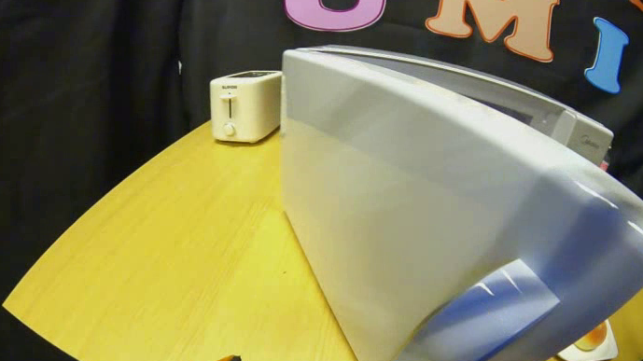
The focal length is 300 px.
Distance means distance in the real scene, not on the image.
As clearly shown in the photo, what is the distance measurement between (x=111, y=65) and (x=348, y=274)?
0.724 m

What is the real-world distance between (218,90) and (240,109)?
0.228 feet

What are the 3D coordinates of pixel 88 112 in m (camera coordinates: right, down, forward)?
(-0.492, -0.201, 0.483)

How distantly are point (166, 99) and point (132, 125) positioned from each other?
153 millimetres

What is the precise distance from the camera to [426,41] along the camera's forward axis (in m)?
0.643

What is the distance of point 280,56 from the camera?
0.777m

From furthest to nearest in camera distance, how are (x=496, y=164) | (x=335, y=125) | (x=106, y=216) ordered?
(x=106, y=216) > (x=335, y=125) > (x=496, y=164)

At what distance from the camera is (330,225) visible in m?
0.230

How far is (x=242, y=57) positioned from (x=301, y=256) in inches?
27.84

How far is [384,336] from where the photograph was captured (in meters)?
0.160

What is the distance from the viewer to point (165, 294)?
269mm

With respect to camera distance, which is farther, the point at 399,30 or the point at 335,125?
the point at 399,30

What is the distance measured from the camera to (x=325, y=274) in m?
0.262

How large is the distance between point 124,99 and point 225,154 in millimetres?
367

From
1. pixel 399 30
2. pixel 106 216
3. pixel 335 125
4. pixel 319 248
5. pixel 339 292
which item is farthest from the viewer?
pixel 399 30

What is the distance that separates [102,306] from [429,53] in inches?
33.19

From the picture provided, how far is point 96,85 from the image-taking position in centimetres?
48.9

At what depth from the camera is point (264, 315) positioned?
260mm

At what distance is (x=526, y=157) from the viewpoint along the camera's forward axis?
71 mm

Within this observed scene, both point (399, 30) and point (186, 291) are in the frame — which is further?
point (399, 30)

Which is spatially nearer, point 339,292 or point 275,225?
point 339,292

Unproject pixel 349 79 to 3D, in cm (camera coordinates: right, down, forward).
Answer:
(1.6, -6.9, 16.8)

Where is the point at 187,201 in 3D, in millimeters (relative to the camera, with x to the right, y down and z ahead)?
(-209, 30, 431)
